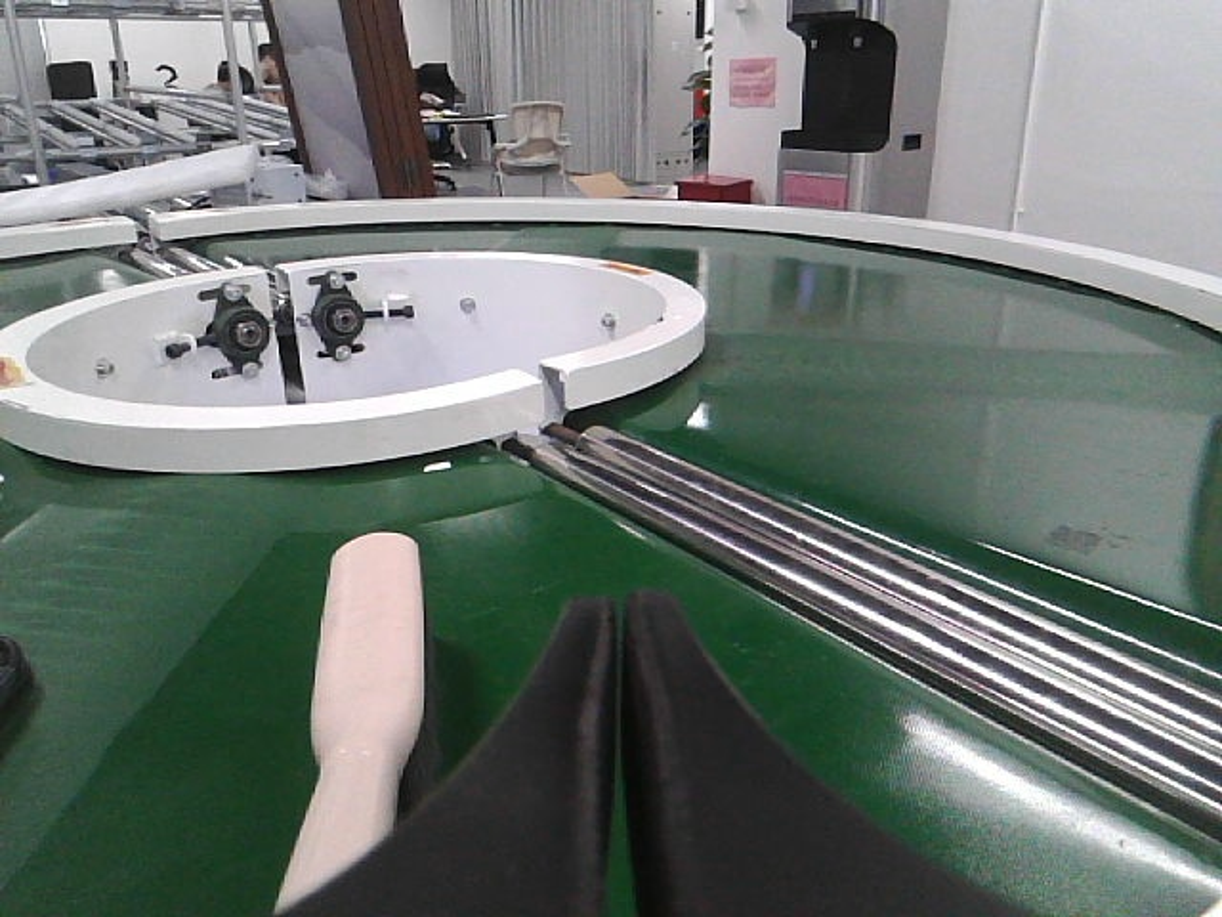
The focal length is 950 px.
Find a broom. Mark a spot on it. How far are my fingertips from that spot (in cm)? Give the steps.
Where the fingertips would meet: at (613, 664), depth: about 12.0 cm
Broom: at (365, 669), depth: about 32.2 cm
Ahead = object depth - fingertip depth = 32.2 - 12.0 = 20.2 cm
Right of the fingertips: about -8.4 cm
Down from the fingertips: about 5.2 cm
Total distance = sqrt(ahead^2 + right^2 + down^2) = sqrt(20.2^2 + (-8.4)^2 + 5.2^2) = 22.5 cm
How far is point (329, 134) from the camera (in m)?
2.240
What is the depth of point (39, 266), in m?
1.329
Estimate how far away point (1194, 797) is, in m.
0.347
